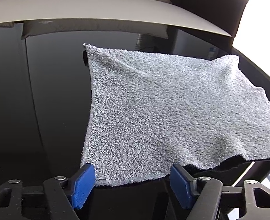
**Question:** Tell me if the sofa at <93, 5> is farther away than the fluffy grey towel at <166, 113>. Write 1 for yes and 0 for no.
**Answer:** 1

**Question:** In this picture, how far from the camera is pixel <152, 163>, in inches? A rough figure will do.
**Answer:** The camera is 8 in from pixel <152, 163>.

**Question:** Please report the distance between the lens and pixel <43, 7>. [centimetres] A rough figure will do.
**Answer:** Looks like 72 cm.

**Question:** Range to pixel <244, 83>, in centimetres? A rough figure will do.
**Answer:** About 36 cm.

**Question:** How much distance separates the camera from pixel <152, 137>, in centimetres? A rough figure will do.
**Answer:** I'd say 22 cm.

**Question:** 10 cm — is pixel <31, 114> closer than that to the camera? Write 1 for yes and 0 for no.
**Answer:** 0

